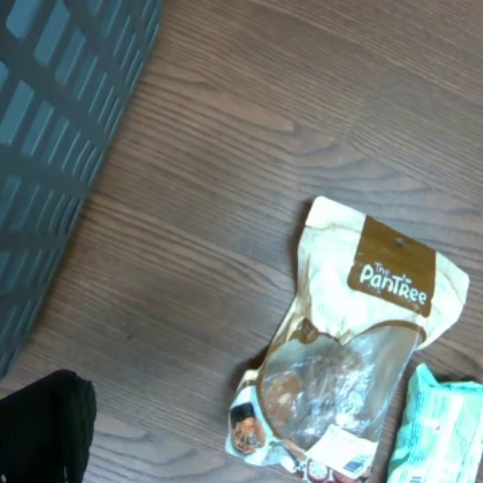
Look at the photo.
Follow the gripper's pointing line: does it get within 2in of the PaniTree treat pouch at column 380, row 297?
no
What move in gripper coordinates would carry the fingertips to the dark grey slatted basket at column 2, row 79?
4.4in to the left, 2.2in up and 4.1in forward
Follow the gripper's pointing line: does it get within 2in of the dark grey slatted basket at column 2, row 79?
no
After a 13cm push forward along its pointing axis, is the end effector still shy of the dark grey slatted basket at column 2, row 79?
no
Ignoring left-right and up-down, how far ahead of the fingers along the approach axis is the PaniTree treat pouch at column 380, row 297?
about 8.2in
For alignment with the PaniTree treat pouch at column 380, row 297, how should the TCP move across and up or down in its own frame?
2.5in to the right and 4.4in down
